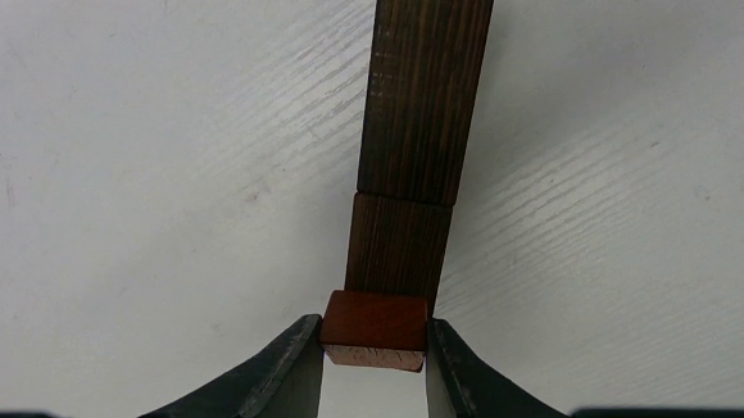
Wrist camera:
- how far is the dark brown grained block at (x=431, y=23) away from the gripper tips
- 8.5 cm
- Give the distance from the end effector fingertips to the small red-brown block at (x=368, y=328).
- 0.6 cm
